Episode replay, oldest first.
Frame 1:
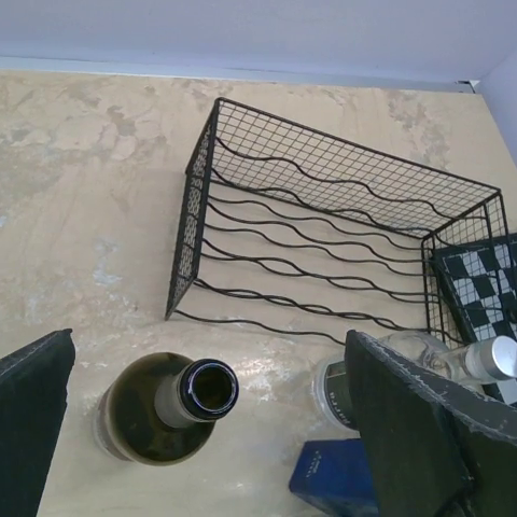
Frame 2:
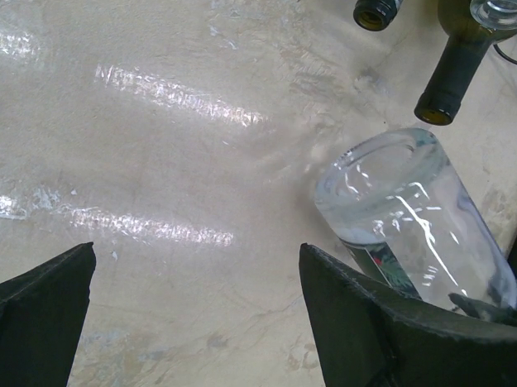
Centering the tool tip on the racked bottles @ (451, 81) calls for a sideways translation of 0.19 meters to the right.
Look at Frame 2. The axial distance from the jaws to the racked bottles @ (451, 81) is 0.17 meters.
